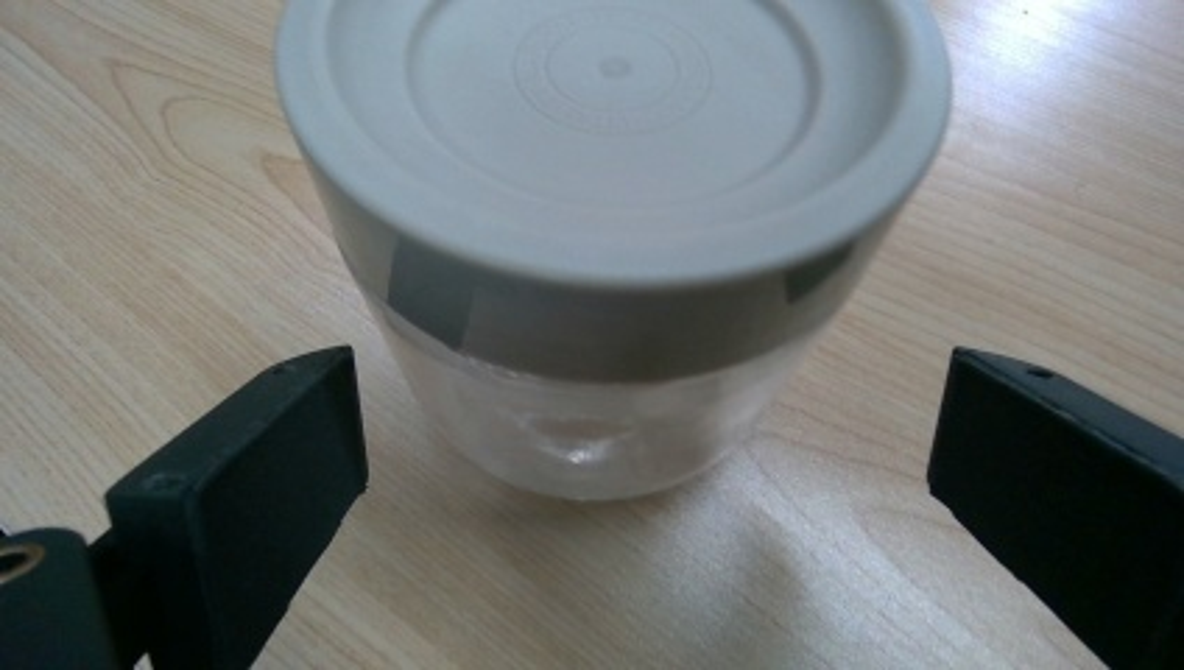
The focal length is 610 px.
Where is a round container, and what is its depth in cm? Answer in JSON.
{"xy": [618, 174], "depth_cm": 6.9}
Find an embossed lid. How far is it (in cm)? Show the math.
Pixel: (654, 143)
Opposite edges: (302, 145), (936, 145)
Size in the image = 936 − 302 = 634 px
Real size ≈ 6.7 cm
Distance from the camera = focal length × real size ÷ size in the image = 610 × 6.7 ÷ 634 = 6.4 cm
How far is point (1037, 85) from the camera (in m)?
0.205
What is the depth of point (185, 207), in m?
0.167
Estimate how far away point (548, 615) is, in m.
0.122
